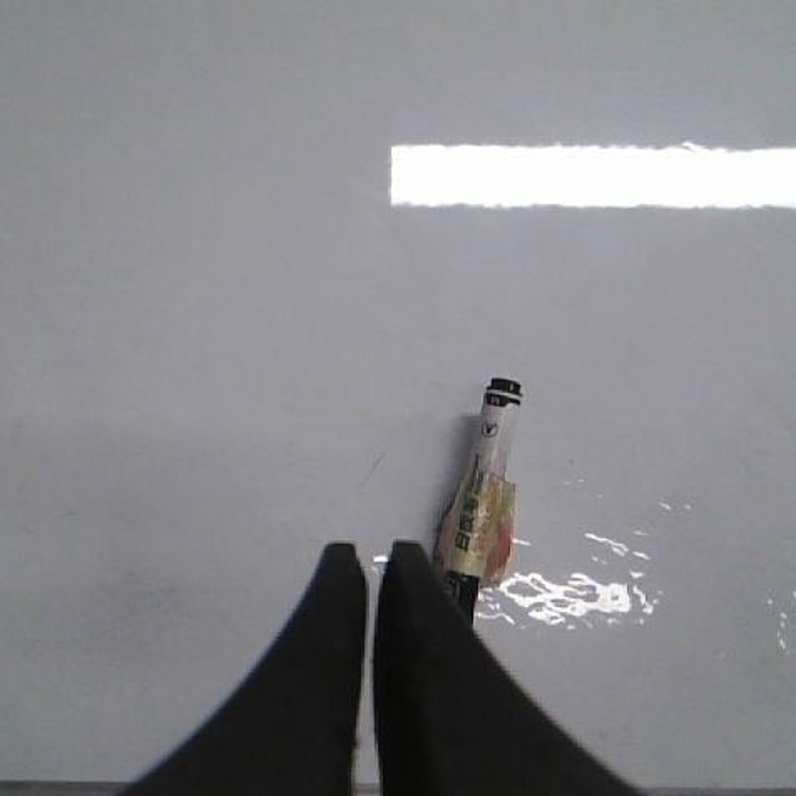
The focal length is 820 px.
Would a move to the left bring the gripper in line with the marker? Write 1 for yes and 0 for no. 0
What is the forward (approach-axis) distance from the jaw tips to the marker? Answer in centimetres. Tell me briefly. The marker: 18.1 cm.
